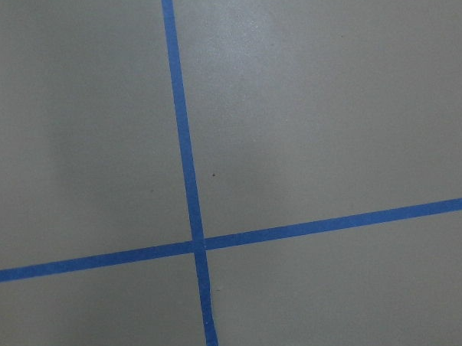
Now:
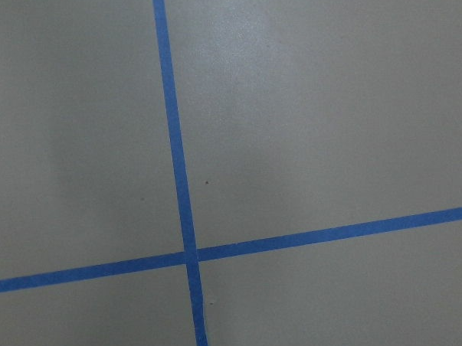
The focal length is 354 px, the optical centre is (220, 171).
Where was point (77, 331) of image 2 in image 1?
[90, 317]
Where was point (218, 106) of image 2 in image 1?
[224, 102]
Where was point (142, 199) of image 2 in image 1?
[152, 191]
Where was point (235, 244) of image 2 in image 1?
[241, 234]
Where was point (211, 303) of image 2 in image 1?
[217, 290]
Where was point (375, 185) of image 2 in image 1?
[374, 178]
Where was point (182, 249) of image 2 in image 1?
[190, 239]
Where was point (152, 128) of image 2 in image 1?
[161, 123]
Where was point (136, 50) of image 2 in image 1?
[146, 48]
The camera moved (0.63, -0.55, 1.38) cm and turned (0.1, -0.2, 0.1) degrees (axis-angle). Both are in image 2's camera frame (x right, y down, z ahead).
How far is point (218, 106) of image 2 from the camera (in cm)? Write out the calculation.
Match in image 1: (224, 102)
Lens distortion: small
With the camera's turn undone = (224, 102) rotated by (-0.1, 0.2, -0.1) degrees = (225, 103)
Disparity in x = 225 − 218 = 7 px, too small to triangulate
Depth ≈ 30.5 cm
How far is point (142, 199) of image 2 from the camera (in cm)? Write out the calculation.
Match in image 1: (152, 191)
Lens distortion: small
With the camera's turn undone = (152, 191) rotated by (-0.1, 0.2, -0.1) degrees = (153, 192)
Disparity in x = 153 − 142 = 11 px
Pixels from centre = 153 − 220 = -67 px
Depth = (focal length × move right − pixels from centre × move ahead) ÷ disparity = (354 × 0.63 − (-67) × 1.38) ÷ 11 = (223.02 − (-92.46)) ÷ 11 = 315.48 ÷ 11 = 28.7 cm
